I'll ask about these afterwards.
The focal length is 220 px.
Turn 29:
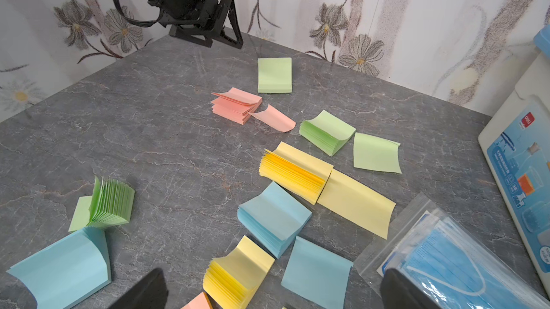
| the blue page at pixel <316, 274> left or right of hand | right |
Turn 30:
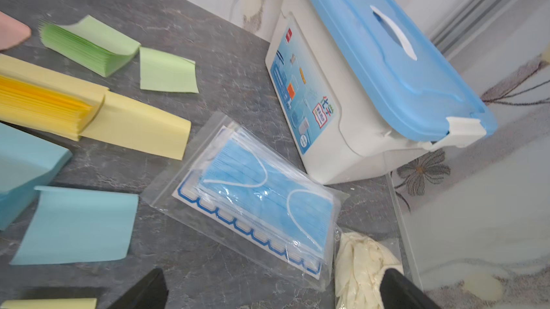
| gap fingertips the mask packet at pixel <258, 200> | 8.1 inches |
